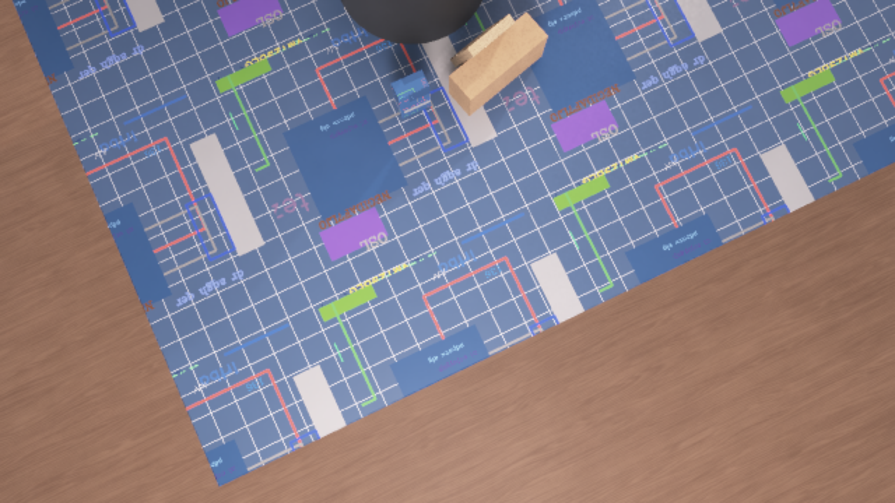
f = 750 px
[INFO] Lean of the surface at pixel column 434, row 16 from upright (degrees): 1
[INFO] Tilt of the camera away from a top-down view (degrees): 7
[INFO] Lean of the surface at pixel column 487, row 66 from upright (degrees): 90
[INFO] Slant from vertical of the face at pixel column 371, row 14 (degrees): 2
